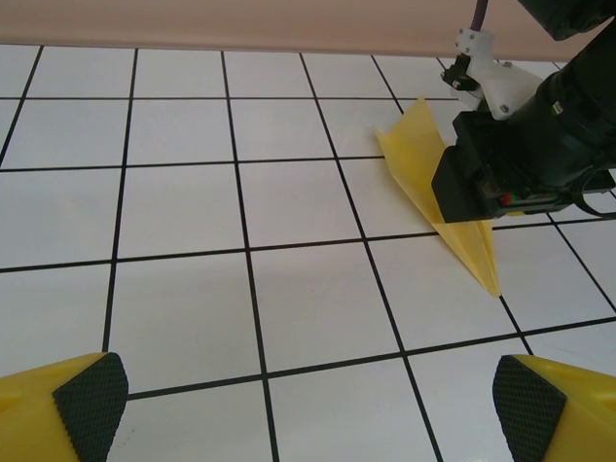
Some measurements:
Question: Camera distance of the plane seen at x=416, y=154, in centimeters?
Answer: 37.8

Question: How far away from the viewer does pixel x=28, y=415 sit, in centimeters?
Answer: 6.3

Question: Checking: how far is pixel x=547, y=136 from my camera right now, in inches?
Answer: 8.9

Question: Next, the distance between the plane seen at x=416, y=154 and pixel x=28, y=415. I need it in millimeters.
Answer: 365

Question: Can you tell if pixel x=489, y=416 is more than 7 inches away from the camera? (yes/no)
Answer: Yes

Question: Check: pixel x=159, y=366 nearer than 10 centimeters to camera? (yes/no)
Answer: No

